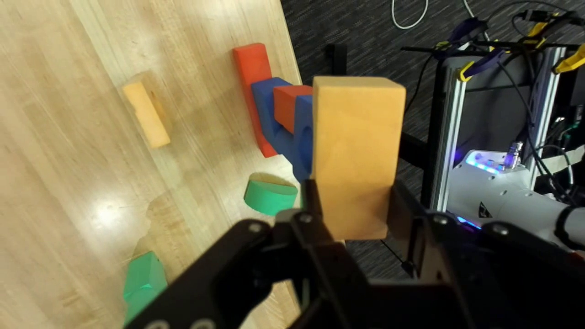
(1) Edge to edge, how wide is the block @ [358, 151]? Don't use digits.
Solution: forty-two millimetres
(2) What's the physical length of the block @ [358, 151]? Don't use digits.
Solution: eighty-five millimetres
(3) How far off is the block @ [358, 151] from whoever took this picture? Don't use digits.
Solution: one hundred sixty-two millimetres
